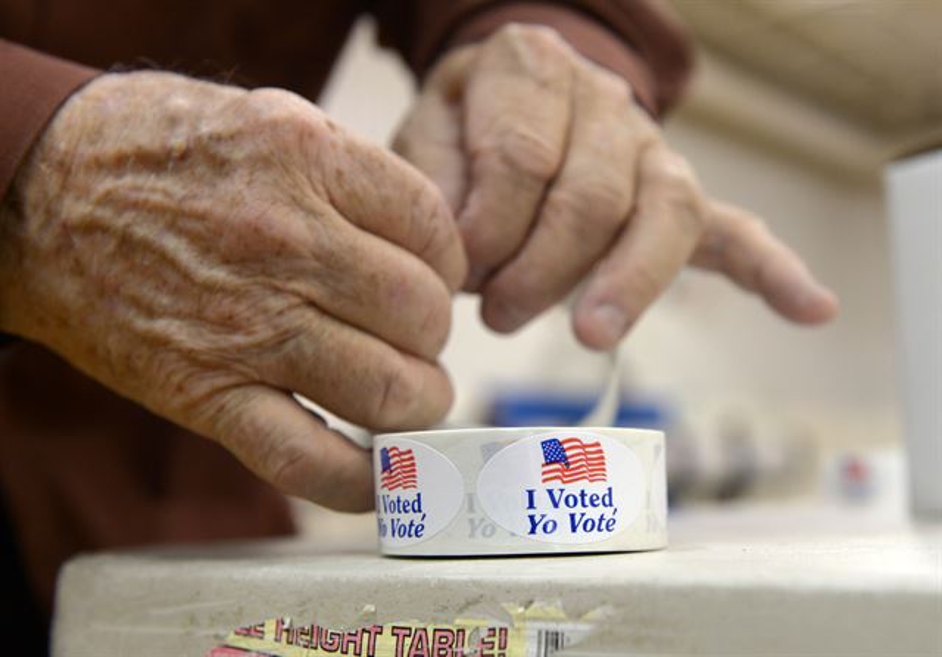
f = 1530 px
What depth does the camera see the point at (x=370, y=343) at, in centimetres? 53.4cm
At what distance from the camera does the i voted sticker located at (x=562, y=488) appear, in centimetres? 47.4cm
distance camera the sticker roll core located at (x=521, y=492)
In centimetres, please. 47.2cm
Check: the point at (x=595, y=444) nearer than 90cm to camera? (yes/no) yes
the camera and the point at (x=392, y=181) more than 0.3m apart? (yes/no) yes
